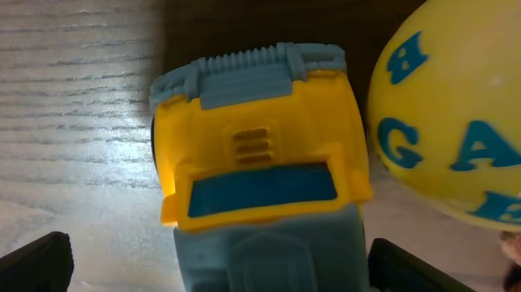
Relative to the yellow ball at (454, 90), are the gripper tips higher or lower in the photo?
lower
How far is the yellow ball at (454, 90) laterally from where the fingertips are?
right by 50 millimeters
